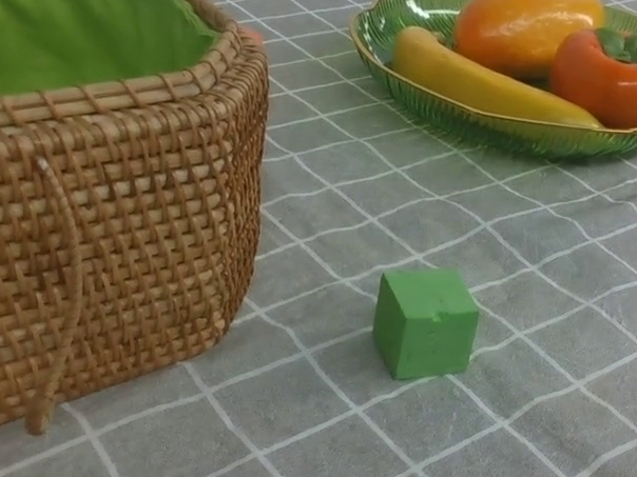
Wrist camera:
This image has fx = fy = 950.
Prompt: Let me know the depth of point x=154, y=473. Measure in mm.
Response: 360 millimetres

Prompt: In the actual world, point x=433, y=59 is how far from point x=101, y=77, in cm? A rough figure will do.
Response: 23 centimetres

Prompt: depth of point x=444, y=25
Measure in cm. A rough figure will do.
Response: 71 centimetres

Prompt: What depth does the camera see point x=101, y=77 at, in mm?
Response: 472 millimetres

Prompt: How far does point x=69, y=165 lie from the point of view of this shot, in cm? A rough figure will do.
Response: 33 centimetres

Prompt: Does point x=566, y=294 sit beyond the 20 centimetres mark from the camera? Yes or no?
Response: yes

